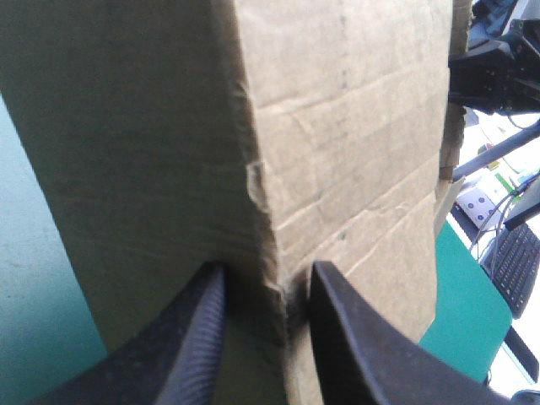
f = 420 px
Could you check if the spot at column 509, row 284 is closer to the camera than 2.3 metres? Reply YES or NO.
YES

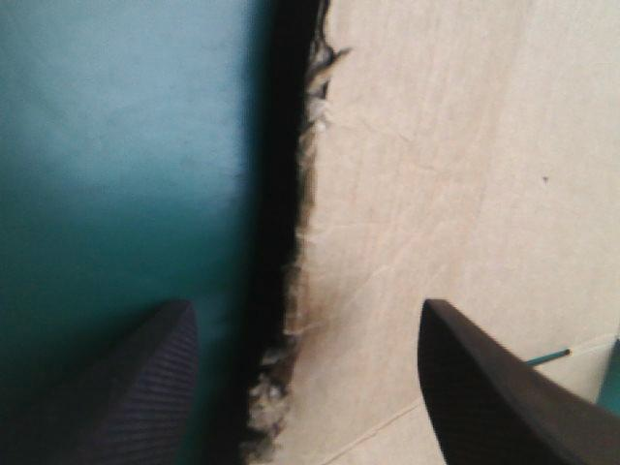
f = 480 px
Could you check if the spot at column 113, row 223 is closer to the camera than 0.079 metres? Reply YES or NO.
NO

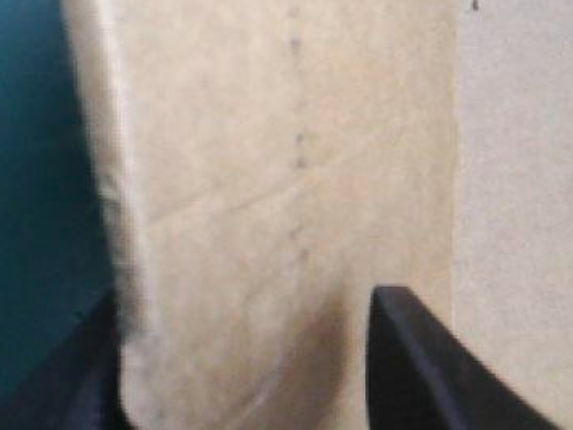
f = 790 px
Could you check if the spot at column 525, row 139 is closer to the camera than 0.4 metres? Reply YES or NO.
YES

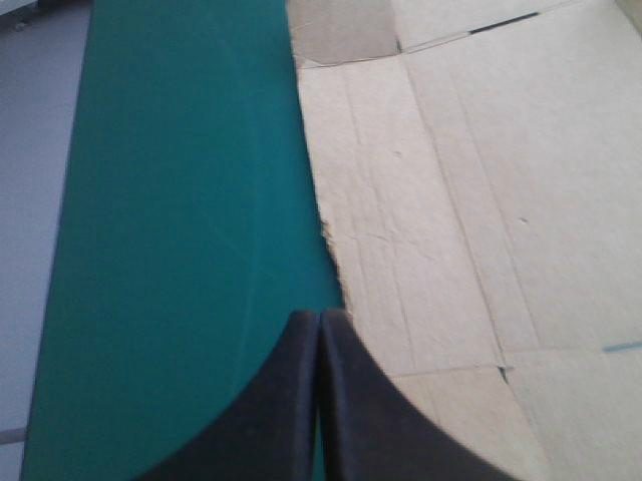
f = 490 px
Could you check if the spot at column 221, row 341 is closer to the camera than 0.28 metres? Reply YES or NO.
NO

